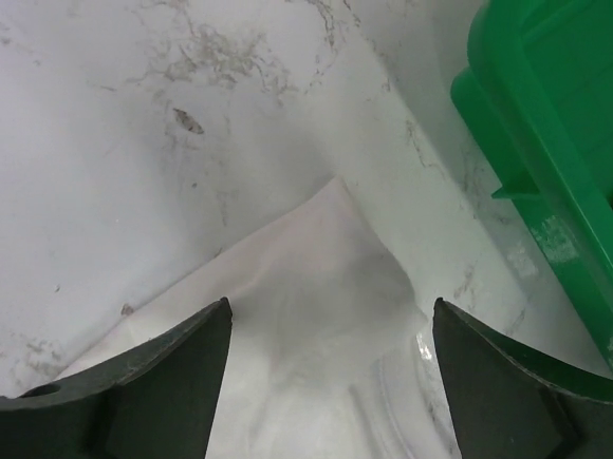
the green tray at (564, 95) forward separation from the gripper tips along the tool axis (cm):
9
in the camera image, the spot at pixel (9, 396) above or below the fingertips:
below
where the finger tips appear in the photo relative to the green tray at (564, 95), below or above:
below
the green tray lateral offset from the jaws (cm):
right 10
